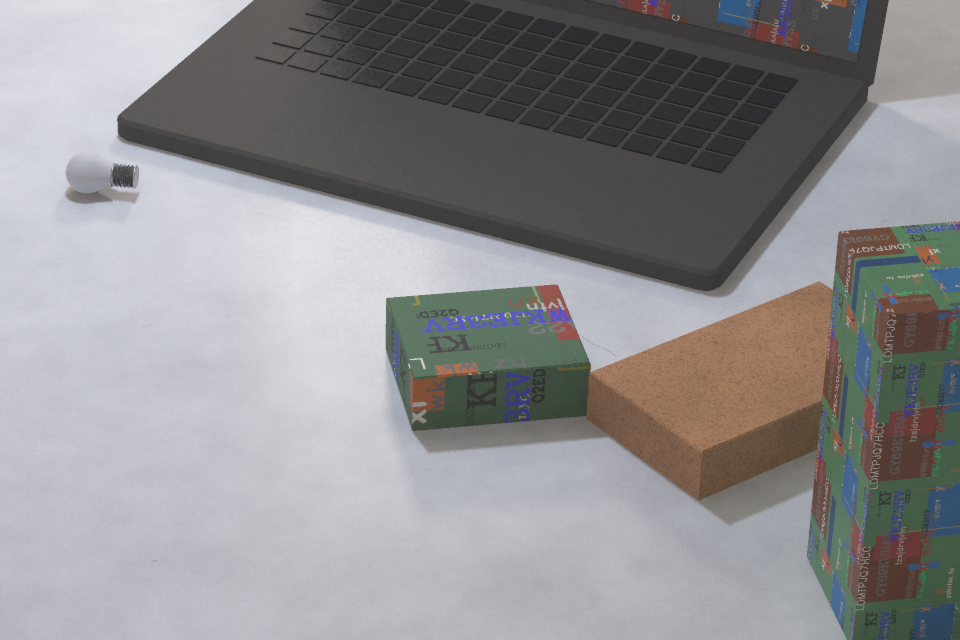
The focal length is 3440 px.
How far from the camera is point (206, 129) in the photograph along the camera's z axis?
68.71 inches

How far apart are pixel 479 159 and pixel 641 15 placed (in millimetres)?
173

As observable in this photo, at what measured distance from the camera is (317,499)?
1493 mm

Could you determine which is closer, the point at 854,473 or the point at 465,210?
the point at 854,473

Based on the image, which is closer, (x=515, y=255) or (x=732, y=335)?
(x=732, y=335)

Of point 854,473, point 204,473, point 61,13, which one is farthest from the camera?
point 61,13

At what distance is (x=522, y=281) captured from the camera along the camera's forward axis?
1.652 meters

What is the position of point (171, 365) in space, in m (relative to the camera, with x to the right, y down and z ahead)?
(-0.142, 0.021, 1.580)

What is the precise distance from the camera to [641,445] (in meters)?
1.522

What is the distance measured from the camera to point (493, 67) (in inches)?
71.22

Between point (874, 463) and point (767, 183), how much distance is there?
37.3cm

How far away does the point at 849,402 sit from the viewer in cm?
138.6

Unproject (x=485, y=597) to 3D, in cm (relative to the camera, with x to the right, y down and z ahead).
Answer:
(0.2, 11.6, 143.7)

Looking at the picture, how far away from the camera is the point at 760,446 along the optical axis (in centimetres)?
151.0

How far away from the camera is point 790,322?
1578 millimetres

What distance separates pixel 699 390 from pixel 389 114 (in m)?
0.309

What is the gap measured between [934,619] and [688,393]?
172mm

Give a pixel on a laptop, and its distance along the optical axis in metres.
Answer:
(534, 114), 1.767 metres
